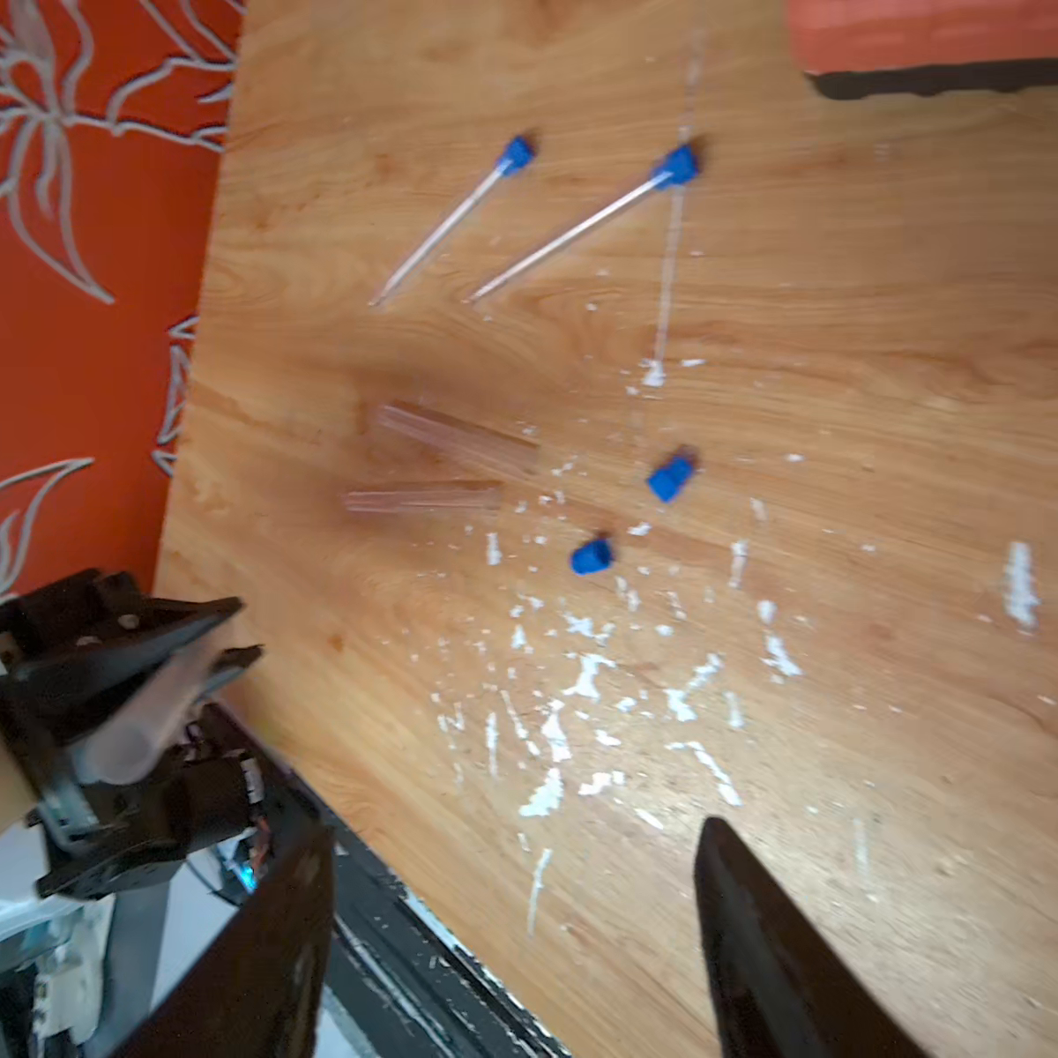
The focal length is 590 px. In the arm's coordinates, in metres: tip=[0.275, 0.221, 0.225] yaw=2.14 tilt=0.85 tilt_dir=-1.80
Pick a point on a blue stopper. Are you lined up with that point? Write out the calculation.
Blue stopper: pixel (680, 167)
Where the gripper would land if lowered vertically: (819, 685)
Error right in the picture ≈ -0.049 m
Error up in the picture ≈ 0.235 m
Picture right, in the arm's axes = (cos(yaw), sin(yaw)) = (cos(2.14), sin(2.14)) = (-0.539, 0.842)
Picture up, in the arm's axes = (-sin(yaw), cos(yaw)) = (-0.842, -0.539)
Move = error right * picture right + error up * picture up = -0.049 * (-0.539, 0.842) + 0.235 * (-0.842, -0.539) = (-0.171, -0.168) m
New position = tip + move = (0.275, 0.221) + (-0.171, -0.168) = (0.104, 0.053) m
Length of the move = sqrt((-0.171)^2 + (-0.168)^2) = 0.240 m
Lined up (within 0.02 m)? 0.240 >= 0.02, so no
